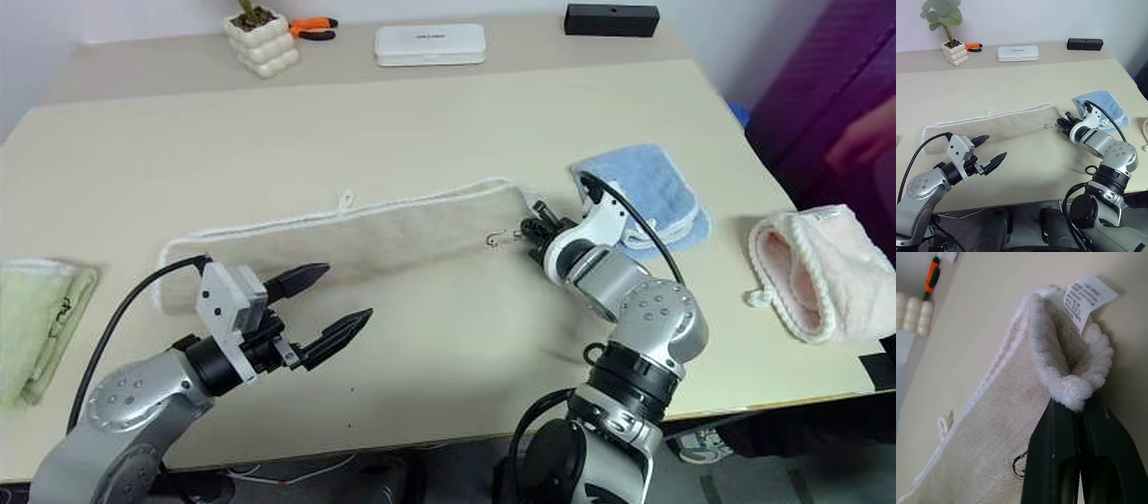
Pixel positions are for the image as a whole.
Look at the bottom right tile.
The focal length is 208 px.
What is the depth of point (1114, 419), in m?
0.065
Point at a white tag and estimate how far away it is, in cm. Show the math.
Position in the image: (1088, 298)
Opposite edges: (1069, 315), (1102, 282)
Size in the image = √((1102 − 1069)² + (315 − 282)²) = 47 px
Actual size ≈ 2.2 cm
Distance = focal length × actual size ÷ size in the image = 208 × 2.2 ÷ 47 = 9.7 cm
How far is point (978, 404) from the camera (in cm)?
16.7
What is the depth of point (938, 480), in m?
0.217
